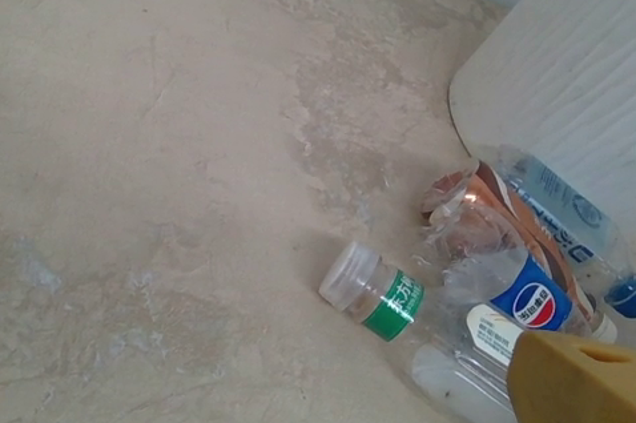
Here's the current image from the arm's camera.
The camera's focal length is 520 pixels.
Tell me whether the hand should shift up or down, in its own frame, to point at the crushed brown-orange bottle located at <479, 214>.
down
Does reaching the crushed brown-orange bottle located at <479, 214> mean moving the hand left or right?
right
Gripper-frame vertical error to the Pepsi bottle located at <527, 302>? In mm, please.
down by 133 millimeters
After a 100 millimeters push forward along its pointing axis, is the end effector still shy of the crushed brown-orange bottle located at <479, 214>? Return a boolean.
true
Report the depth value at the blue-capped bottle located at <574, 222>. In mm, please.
383 millimeters
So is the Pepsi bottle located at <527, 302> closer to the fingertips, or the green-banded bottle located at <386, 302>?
the green-banded bottle
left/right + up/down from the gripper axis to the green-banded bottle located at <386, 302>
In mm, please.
right by 79 millimeters, down by 122 millimeters
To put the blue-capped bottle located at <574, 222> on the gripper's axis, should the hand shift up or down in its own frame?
down
